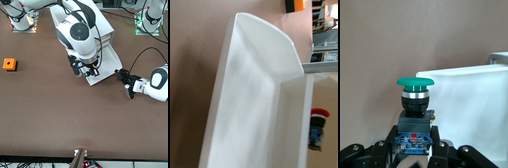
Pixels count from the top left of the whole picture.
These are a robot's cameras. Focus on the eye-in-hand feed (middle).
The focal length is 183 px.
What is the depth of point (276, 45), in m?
0.29
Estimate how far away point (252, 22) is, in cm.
24.9
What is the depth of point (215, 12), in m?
0.33
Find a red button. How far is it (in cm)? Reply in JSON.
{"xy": [318, 130], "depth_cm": 33.3}
